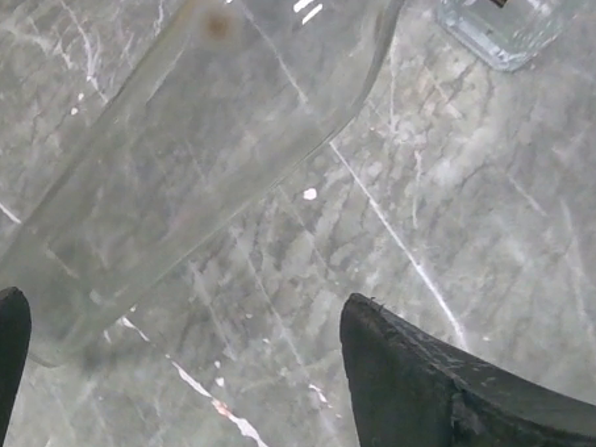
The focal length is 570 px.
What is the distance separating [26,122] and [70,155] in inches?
1.40

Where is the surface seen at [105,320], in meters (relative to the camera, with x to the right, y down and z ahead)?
(-0.097, 0.049, 0.276)

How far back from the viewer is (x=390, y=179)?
32.6 centimetres

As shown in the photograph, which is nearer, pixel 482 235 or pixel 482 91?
pixel 482 235

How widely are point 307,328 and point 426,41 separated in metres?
0.193

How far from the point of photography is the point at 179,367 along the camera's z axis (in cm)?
27.4

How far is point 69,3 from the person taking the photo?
34.6 centimetres

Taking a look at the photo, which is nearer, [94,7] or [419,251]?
[419,251]

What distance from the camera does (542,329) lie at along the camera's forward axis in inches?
12.00

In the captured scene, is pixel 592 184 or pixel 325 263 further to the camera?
pixel 592 184

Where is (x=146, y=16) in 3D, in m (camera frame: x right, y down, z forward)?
(-0.095, -0.130, 0.349)

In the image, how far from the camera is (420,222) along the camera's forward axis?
318 mm

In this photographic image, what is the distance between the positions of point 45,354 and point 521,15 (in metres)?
0.305

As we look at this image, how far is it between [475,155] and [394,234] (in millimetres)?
69

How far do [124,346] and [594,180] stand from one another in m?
0.269

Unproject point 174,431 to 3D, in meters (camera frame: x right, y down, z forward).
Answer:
(-0.059, 0.099, 0.262)

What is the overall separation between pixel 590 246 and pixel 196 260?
8.16 inches

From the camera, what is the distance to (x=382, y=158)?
1.083 feet

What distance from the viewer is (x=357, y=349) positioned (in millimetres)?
139

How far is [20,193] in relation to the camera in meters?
0.296

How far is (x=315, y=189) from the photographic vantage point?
318mm

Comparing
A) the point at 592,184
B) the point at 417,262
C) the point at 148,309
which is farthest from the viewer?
the point at 592,184

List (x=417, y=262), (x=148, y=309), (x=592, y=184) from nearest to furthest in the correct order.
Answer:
(x=148, y=309)
(x=417, y=262)
(x=592, y=184)
